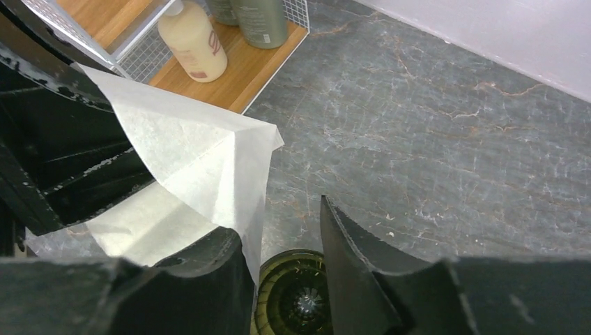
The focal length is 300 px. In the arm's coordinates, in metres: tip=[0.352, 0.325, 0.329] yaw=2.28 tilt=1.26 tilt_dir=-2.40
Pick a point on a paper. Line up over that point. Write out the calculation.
Paper: pixel (203, 146)
Where the gripper would land: (314, 257)
Gap right in the picture: about -0.035 m
Gap up in the picture: about 0.018 m
Picture right, in the arm's axes = (cos(yaw), sin(yaw)) = (cos(2.28), sin(2.28)) = (-0.651, 0.759)
Picture up, in the arm's axes = (-sin(yaw), cos(yaw)) = (-0.759, -0.651)
Move = gap right * picture right + gap up * picture up = -0.035 * (-0.651, 0.759) + 0.018 * (-0.759, -0.651) = (0.009, -0.038) m
Goal = tip + move = (0.352, 0.325) + (0.009, -0.038) = (0.361, 0.287) m
Length of the move = sqrt(0.009^2 + (-0.038)^2) = 0.039 m
Lined up before moving (within 0.02 m)? 0.039 >= 0.02, so no
